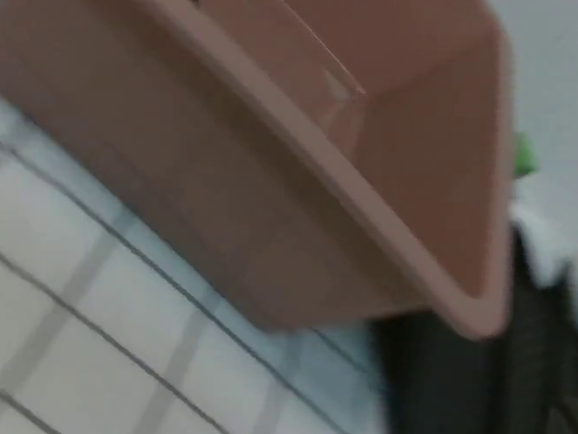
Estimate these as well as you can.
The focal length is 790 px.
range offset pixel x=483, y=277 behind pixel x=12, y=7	4.3 centimetres
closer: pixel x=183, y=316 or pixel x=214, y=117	Pixel x=214, y=117
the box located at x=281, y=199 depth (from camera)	25.2 centimetres
